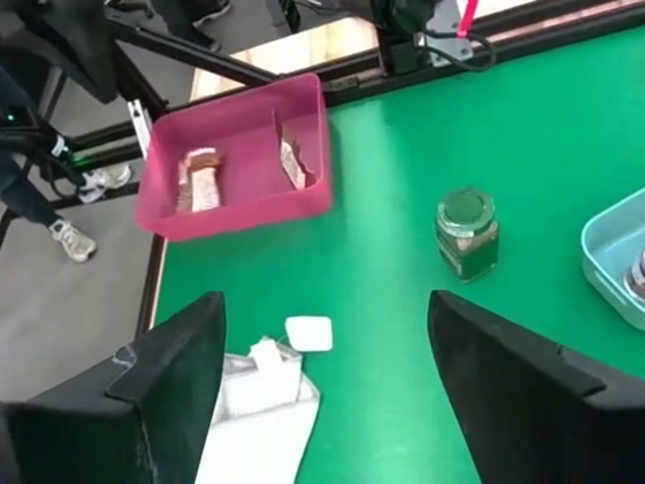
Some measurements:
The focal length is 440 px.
Figure out the distance from the fingertips to the greenish jar near (466,223).
28.0 cm
